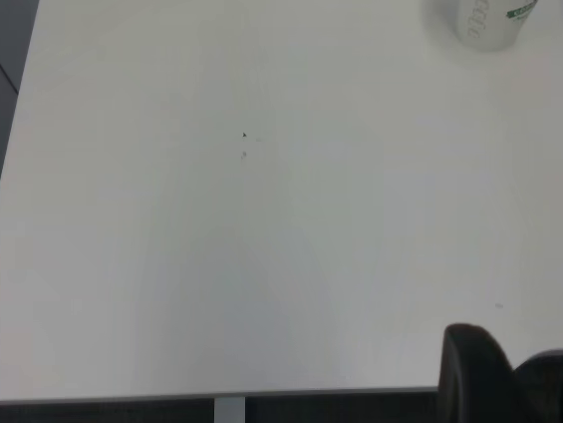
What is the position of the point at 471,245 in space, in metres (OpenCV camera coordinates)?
(0.160, 0.029, 0.512)

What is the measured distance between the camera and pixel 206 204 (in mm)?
540

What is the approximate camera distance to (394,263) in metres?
0.51

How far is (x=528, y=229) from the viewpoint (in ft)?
1.69

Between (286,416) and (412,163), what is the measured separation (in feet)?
2.89

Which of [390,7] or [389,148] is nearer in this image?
[389,148]

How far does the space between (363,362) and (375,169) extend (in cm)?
17.5

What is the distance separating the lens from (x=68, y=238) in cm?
53.1

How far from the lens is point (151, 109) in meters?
0.59

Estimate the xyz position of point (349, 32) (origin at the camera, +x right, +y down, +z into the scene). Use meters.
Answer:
(0.068, -0.180, 0.621)

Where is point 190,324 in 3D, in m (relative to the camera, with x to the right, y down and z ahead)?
(-0.073, 0.091, 0.492)

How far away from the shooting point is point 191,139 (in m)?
0.57

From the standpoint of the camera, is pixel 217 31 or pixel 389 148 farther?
pixel 217 31

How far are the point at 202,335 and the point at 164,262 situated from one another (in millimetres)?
73

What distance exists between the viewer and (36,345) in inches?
19.28

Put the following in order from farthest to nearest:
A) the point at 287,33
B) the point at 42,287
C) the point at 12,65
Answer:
the point at 12,65 → the point at 287,33 → the point at 42,287

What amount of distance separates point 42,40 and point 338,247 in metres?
0.37

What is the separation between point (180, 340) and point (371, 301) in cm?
15.6

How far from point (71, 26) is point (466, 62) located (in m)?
0.40

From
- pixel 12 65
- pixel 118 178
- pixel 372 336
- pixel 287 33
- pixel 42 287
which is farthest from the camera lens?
pixel 12 65

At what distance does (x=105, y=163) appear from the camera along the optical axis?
56.3 centimetres

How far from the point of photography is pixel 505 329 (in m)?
0.48

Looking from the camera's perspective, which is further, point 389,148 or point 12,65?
point 12,65
